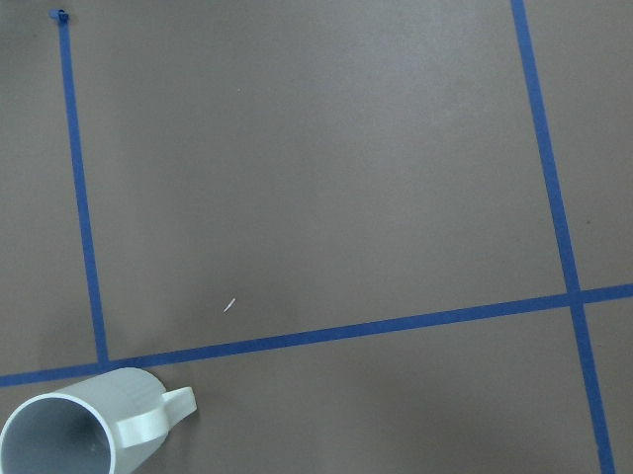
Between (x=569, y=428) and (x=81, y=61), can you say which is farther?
(x=81, y=61)

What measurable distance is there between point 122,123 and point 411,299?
29.7 cm

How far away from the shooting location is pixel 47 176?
0.416 m

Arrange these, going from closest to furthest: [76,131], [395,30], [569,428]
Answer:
1. [569,428]
2. [395,30]
3. [76,131]

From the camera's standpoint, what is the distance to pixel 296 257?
0.383 m

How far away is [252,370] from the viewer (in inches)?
15.01

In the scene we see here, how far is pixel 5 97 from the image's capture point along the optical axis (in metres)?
0.427

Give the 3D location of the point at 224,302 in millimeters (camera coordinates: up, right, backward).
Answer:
(-57, -80, -388)

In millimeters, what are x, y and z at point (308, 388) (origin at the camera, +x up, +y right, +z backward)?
(-126, -8, -375)

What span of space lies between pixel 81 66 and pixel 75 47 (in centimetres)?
1.9

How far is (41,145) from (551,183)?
0.444 meters

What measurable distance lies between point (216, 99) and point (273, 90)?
52mm

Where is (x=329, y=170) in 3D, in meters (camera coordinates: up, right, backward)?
(0.055, 0.010, -0.384)

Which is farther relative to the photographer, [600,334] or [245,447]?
[245,447]

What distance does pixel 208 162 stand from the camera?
0.398m

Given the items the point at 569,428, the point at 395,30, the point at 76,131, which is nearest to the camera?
the point at 569,428

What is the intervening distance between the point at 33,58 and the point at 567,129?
475 millimetres

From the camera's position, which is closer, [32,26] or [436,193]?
[436,193]

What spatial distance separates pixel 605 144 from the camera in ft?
1.175

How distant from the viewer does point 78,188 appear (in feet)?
1.349

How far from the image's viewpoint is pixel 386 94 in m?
0.382

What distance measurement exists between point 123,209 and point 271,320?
16.5cm

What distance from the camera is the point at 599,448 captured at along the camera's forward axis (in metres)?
0.344
